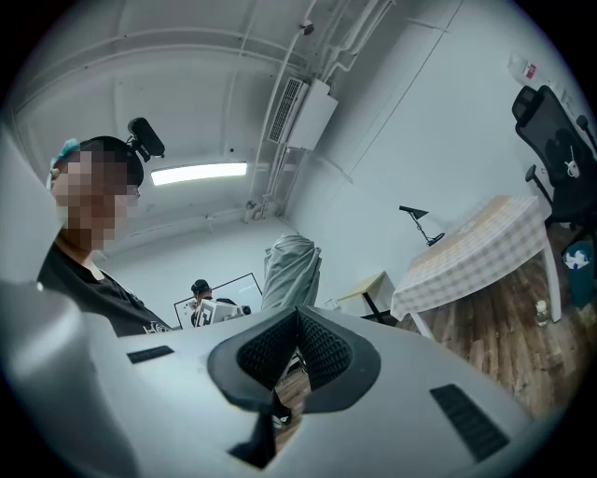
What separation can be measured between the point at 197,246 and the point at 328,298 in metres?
2.84

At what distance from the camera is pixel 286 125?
1.62 m

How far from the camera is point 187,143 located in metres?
1.50

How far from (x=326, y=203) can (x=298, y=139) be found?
1178mm

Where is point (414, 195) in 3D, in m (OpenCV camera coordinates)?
(1.381, -0.492, 1.360)

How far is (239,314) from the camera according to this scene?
0.24 metres

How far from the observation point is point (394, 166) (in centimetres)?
145.2

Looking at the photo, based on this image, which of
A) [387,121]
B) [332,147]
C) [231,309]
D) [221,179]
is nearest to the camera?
[231,309]

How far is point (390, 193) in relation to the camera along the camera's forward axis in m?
1.59

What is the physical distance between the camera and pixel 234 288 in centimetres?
190.2

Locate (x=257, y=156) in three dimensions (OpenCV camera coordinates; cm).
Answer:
(-59.8, -119.1, 187.4)

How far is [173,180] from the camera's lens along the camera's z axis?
4.564 ft

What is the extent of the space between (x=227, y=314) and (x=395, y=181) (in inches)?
79.90

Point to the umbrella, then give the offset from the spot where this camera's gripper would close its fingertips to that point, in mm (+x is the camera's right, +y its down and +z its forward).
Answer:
(291, 270), offset (-3, -7, 86)

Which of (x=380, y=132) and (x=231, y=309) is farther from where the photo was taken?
(x=380, y=132)

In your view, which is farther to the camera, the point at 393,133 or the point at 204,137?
the point at 204,137

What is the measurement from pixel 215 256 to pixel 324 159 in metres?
2.62

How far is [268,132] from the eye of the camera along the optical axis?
1.98m
